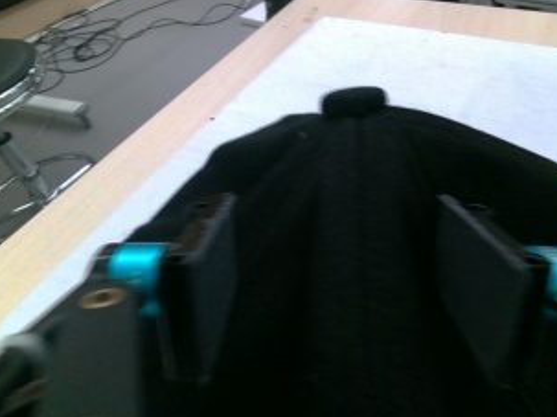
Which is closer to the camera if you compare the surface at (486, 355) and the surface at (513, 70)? the surface at (486, 355)
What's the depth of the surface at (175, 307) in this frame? 3.0 in
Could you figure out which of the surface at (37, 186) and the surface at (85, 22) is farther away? the surface at (85, 22)
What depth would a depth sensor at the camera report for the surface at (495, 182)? 5.6 in
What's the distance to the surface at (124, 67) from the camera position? 68.3 in
